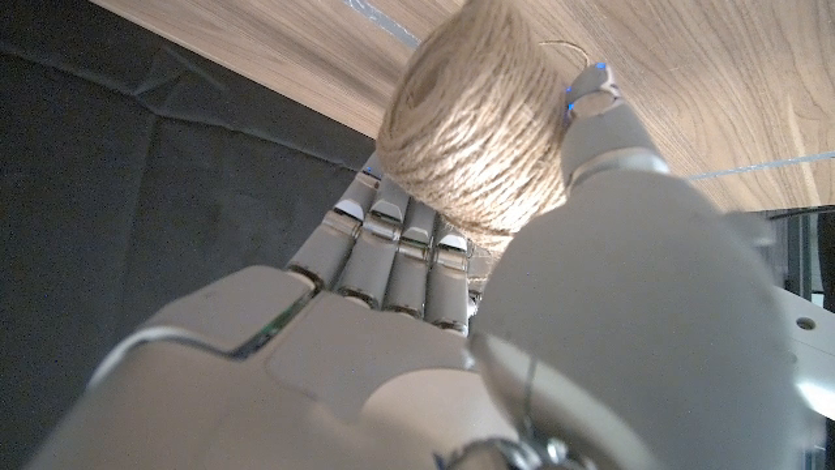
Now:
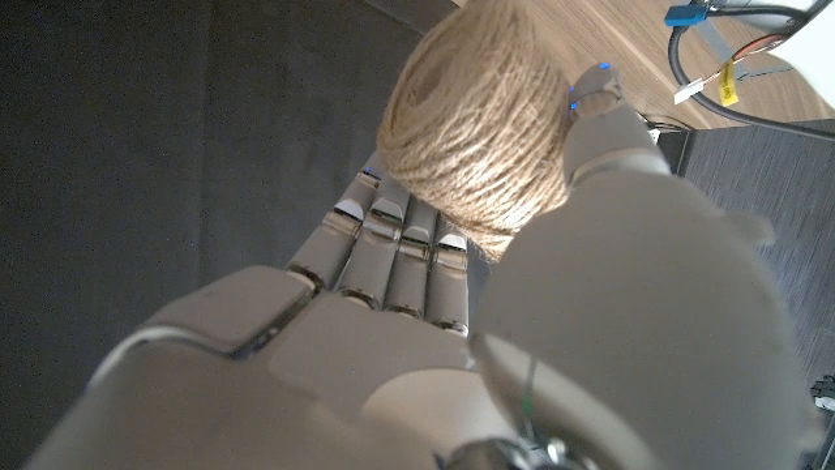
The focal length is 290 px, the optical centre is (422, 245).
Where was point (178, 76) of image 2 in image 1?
[100, 230]
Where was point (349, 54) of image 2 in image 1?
[283, 193]
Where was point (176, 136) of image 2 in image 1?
[90, 288]
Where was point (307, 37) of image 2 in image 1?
[241, 183]
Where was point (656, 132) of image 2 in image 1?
hidden
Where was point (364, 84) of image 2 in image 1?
[299, 217]
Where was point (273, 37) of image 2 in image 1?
[207, 186]
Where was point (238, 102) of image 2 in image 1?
[165, 247]
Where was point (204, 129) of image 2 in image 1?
[123, 278]
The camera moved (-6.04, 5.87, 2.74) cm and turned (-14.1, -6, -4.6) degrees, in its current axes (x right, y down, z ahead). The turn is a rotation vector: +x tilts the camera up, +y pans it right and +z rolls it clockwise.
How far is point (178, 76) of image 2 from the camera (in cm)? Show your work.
Match in image 1: (100, 230)
Lens distortion: small, but non-square pixels can throw off triangulation
Estimated depth ≈ 39.8 cm
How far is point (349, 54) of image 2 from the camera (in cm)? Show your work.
Match in image 1: (283, 193)
Lens distortion: small, but non-square pixels can throw off triangulation
Estimated depth ≈ 46.6 cm
